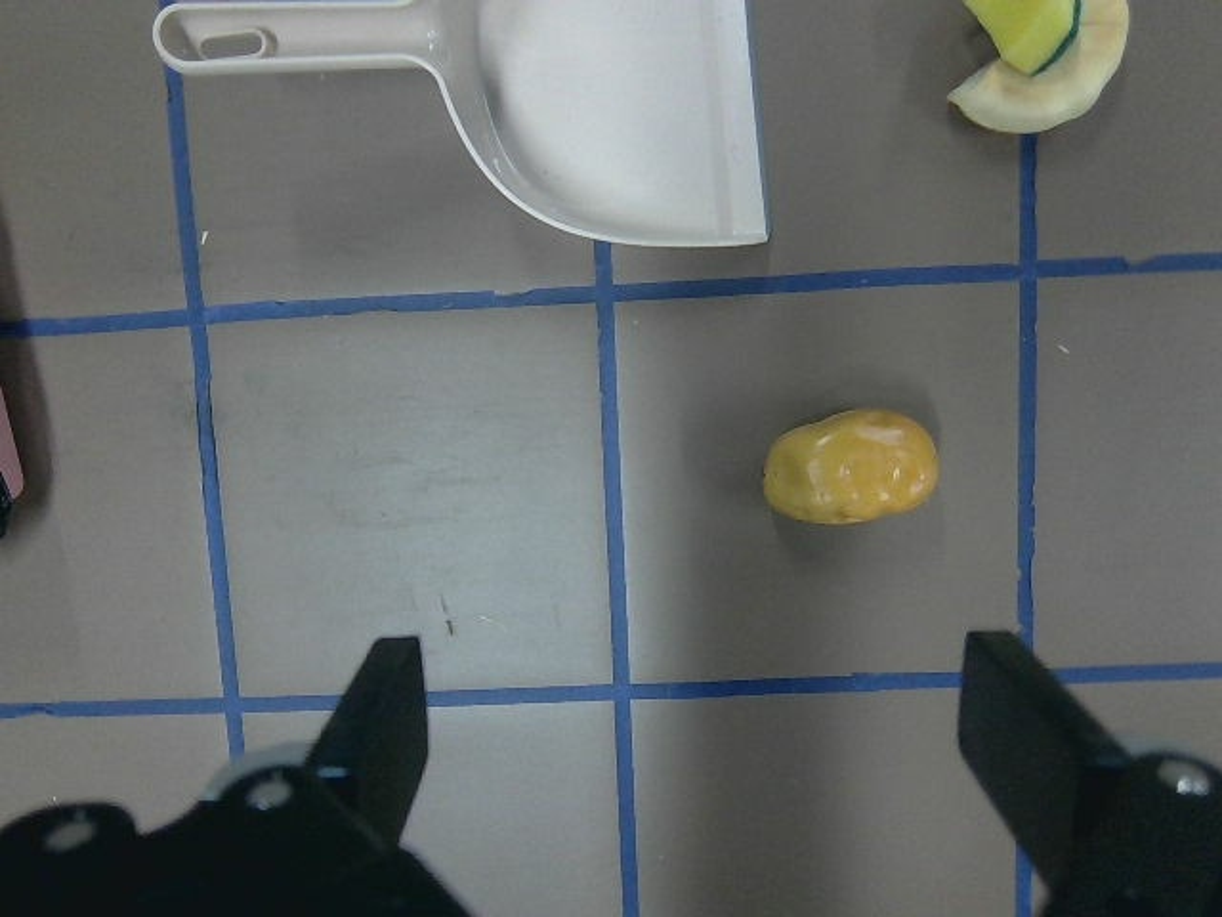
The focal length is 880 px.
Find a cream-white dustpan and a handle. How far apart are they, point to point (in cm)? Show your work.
Cream-white dustpan: at (604, 113), depth: about 49.4 cm
Handle: at (197, 37), depth: about 43.8 cm
Difference in the image plane: about 20.2 cm
Depth difference = 49.4 - 43.8 = 5.6 cm
Distance = sqrt(difference in the image plane^2 + depth difference^2) = sqrt(20.2^2 + 5.6^2) = 21.0 cm
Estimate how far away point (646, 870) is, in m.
0.527
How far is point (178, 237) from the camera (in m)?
0.522
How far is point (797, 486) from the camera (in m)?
0.473
